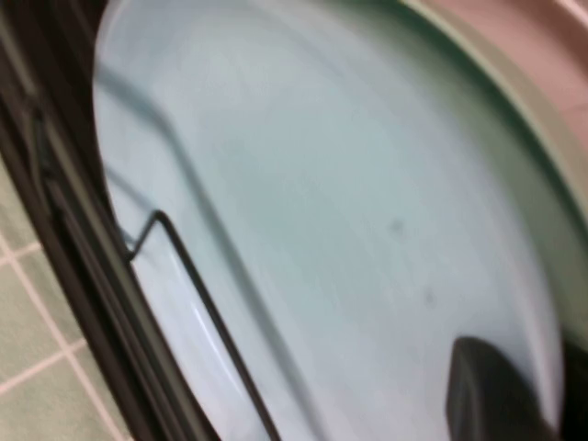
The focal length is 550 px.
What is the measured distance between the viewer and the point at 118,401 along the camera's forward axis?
0.857ft

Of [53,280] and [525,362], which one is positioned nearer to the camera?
[525,362]

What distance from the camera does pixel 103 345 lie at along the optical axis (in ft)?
0.847

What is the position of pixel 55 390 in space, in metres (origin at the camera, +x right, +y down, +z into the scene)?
(-0.106, 0.075, 0.257)

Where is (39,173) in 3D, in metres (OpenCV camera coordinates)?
(-0.117, -0.025, 0.264)

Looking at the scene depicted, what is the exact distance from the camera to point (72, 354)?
264 mm

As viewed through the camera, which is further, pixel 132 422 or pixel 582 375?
pixel 132 422

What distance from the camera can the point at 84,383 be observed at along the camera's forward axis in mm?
262

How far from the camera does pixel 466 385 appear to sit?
0.099 meters

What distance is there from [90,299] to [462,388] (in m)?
0.199

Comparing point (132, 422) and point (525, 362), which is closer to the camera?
point (525, 362)

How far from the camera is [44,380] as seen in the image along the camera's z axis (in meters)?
0.256

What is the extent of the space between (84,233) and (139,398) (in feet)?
0.265

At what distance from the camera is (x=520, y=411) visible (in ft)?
0.275

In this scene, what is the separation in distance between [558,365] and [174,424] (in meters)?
0.195

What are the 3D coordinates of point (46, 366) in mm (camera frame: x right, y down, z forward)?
(-111, 64, 258)

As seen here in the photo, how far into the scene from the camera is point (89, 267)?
0.261m

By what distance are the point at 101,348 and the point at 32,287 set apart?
0.147ft

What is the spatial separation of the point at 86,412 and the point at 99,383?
0.013m

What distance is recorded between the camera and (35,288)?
0.266 metres
